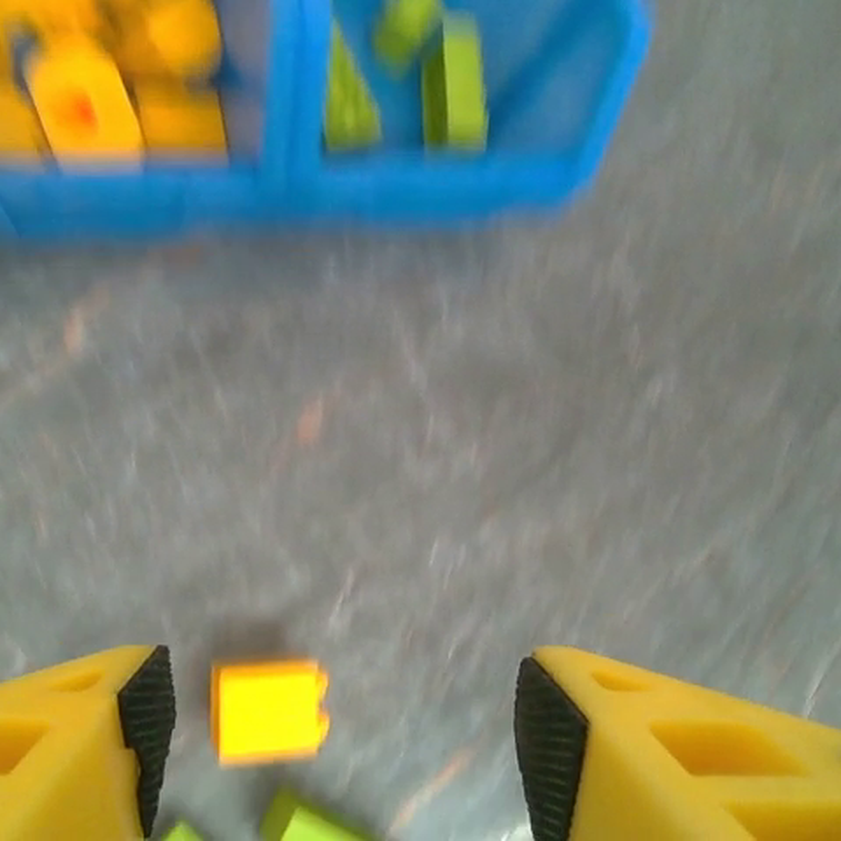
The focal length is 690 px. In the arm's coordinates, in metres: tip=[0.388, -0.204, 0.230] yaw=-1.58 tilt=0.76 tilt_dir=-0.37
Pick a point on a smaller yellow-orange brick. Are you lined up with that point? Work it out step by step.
Smaller yellow-orange brick: at (267, 717)
Going straight down, the gripper lands at: (187, 624)
Offset right in the image ≈ 0.028 m
Offset up in the image ≈ -0.034 m
Image right, in the arm's axes = (cos(yaw), sin(yaw)) = (cos(-1.58), sin(-1.58)) = (-0.009, -1.000)
Image up, in the arm's axes = (-sin(yaw), cos(yaw)) = (1.000, -0.009)
Move = offset right · image right + offset up · image up = 0.028 · (-0.009, -1.000) + (-0.034) · (1.000, -0.009) = (-0.034, -0.028) m
Goal = tip + move = (0.388, -0.204) + (-0.034, -0.028) = (0.354, -0.232) m
Distance to move = √((-0.034)² + (-0.028)²) = 0.044 m
Lined up (within 0.02 m)? 0.044 ≥ 0.02, so no
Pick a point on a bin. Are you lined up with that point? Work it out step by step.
Bin: at (563, 60)
Going straight down, the gripper lands at: (187, 624)
Offset right in the image ≈ 0.154 m
Offset up in the image ≈ 0.253 m
Image right, in the arm's axes = (cos(yaw), sin(yaw)) = (cos(-1.58), sin(-1.58)) = (-0.009, -1.000)
Image up, in the arm's axes = (-sin(yaw), cos(yaw)) = (1.000, -0.009)
Move = offset right · image right + offset up · image up = 0.154 · (-0.009, -1.000) + 0.253 · (1.000, -0.009) = (0.252, -0.156) m
Goal = tip + move = (0.388, -0.204) + (0.252, -0.156) = (0.640, -0.360) m
Distance to move = √(0.252² + (-0.156)²) = 0.296 m
Lined up (within 0.02 m)? 0.296 ≥ 0.02, so no
